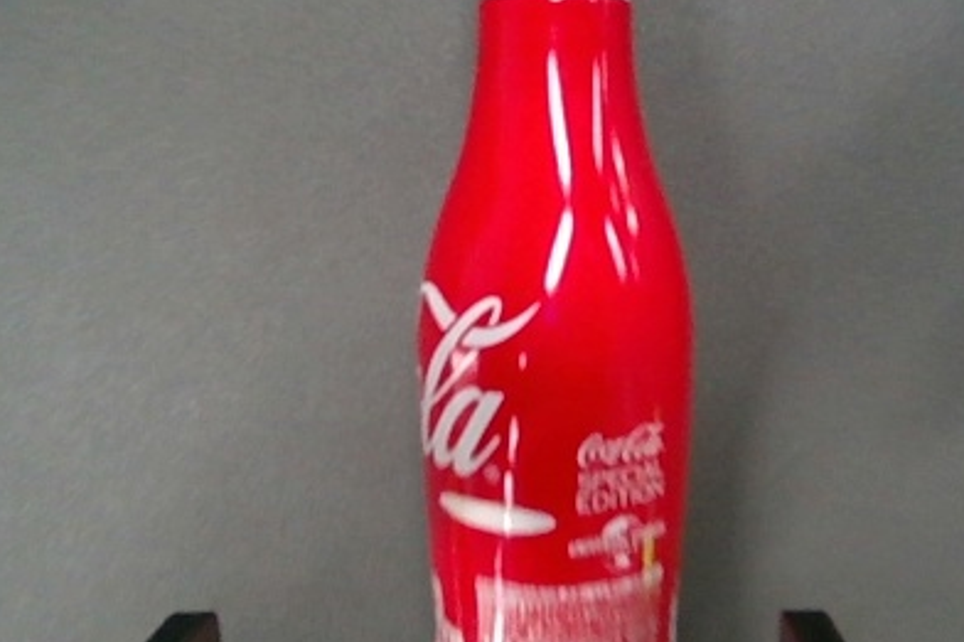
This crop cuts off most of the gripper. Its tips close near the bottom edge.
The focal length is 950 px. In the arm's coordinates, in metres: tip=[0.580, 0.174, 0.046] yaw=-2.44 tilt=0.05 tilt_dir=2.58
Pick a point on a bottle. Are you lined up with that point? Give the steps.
Bottle: at (559, 377)
Spot straight below the gripper: (490, 629)
Error right in the image: about 0.013 m
Error up in the image: about 0.044 m
Image right, in the arm's axes = (cos(yaw), sin(yaw)) = (cos(-2.44), sin(-2.44)) = (-0.764, -0.645)
Image up, in the arm's axes = (-sin(yaw), cos(yaw)) = (0.645, -0.764)
Move = error right * image right + error up * image up = 0.013 * (-0.764, -0.645) + 0.044 * (0.645, -0.764) = (0.018, -0.042) m
New position = tip + move = (0.580, 0.174) + (0.018, -0.042) = (0.598, 0.132) m
Length of the move = sqrt(0.018^2 + (-0.042)^2) = 0.046 m
Lined up (within 0.02 m)? 0.046 >= 0.02, so no
